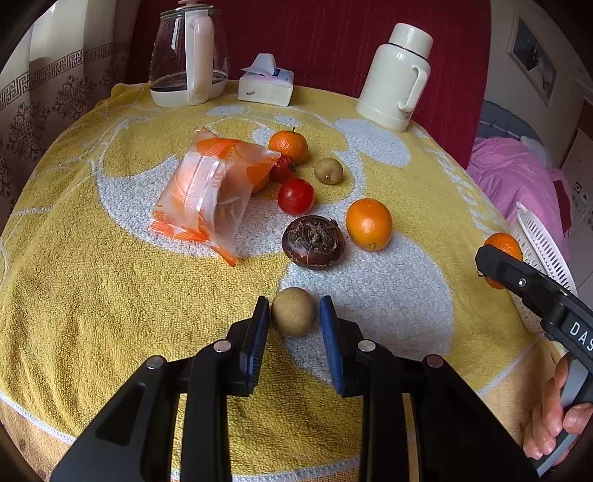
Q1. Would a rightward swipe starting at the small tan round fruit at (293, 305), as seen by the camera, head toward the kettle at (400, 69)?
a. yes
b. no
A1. a

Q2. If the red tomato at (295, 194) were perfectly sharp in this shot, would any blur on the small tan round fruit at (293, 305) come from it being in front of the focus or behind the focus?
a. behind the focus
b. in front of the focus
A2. b

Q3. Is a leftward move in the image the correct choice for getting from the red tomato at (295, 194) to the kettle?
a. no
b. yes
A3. a

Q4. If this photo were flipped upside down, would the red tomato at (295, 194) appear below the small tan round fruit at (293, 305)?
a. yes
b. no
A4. a

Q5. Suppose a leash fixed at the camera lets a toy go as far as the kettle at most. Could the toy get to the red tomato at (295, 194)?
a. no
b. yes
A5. b

